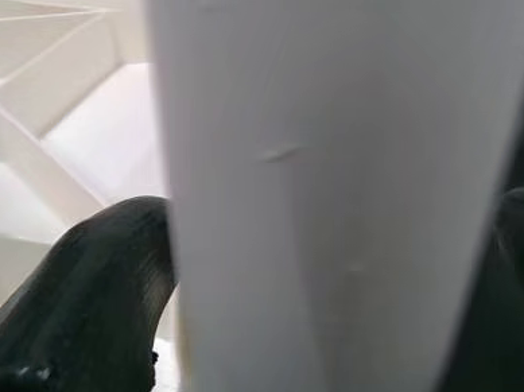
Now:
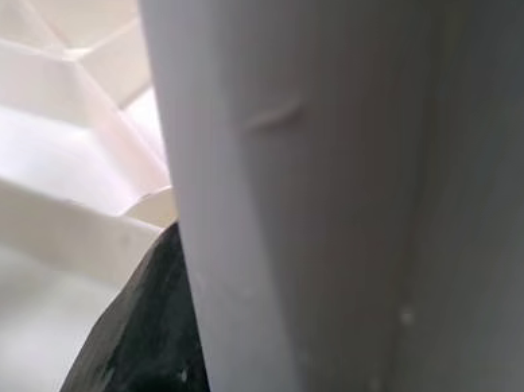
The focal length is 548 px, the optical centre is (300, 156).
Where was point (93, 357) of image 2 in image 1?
on the gripper
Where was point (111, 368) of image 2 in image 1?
on the gripper
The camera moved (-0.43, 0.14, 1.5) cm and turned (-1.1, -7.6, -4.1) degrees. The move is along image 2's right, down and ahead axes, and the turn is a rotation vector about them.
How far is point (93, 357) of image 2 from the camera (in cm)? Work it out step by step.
Same point in image 1: it moves with the camera, so can't triangulate
Depth by eye ≈ 6.1 cm
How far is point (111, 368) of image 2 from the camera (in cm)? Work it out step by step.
Same point in image 1: it moves with the camera, so can't triangulate
Depth by eye ≈ 5.8 cm
